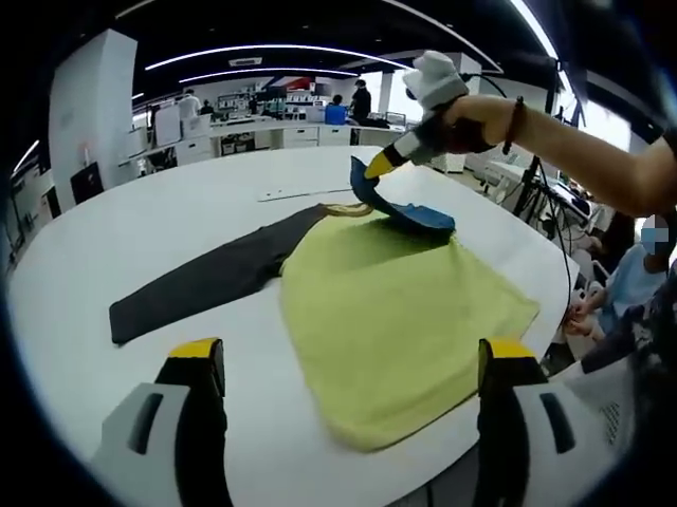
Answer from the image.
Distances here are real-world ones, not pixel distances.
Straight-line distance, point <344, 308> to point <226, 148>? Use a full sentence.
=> The vector from point <344, 308> to point <226, 148> has a length of 4.907 m.
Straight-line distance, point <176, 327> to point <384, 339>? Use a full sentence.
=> The vector from point <176, 327> to point <384, 339> has a length of 0.253 m.
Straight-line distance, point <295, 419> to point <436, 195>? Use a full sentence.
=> The vector from point <295, 419> to point <436, 195> has a length of 0.648 m.
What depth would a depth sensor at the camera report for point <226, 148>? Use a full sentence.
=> The distance between the camera and point <226, 148> comes out to 3.842 m.
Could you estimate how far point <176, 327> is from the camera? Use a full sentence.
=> The image puts point <176, 327> at a depth of 0.200 m.
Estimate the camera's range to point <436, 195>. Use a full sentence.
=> Point <436, 195> lies at roughly 0.626 m from the camera.
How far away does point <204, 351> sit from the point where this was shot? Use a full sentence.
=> Relative to the camera, point <204, 351> sits at a depth of 0.078 m.
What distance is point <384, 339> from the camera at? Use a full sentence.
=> Point <384, 339> is at a depth of 0.232 m.
